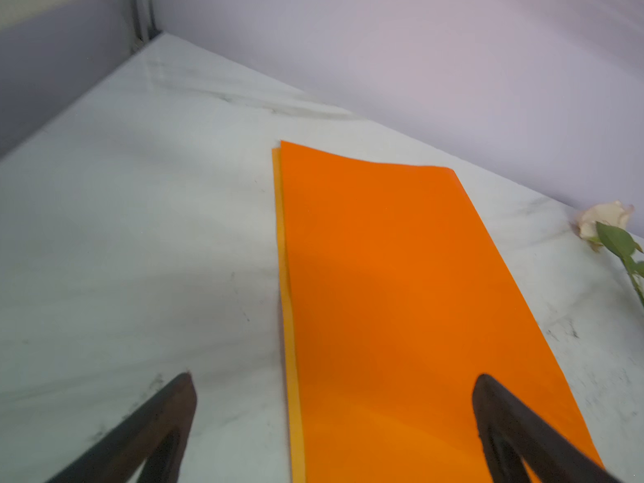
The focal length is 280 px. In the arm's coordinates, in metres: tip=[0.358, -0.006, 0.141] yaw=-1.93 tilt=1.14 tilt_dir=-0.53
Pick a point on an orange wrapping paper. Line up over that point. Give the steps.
Orange wrapping paper: pixel (397, 289)
Where the gripper would land: (268, 424)
Offset right in the picture ≈ 0.116 m
Offset up in the picture ≈ 0.112 m
Picture right, in the arm's axes = (cos(yaw), sin(yaw)) = (cos(-1.93), sin(-1.93)) = (-0.352, -0.936)
Picture up, in the arm's axes = (-sin(yaw), cos(yaw)) = (0.936, -0.352)
Move = offset right × picture right + offset up × picture up = 0.116 × (-0.352, -0.936) + 0.112 × (0.936, -0.352) = (0.064, -0.148) m
Target = tip + move = (0.358, -0.006) + (0.064, -0.148) = (0.422, -0.154) m
Distance to move = √(0.064² + (-0.148)²) = 0.161 m
Already lined up (within 0.02 m)? 0.161 ≥ 0.02, so no
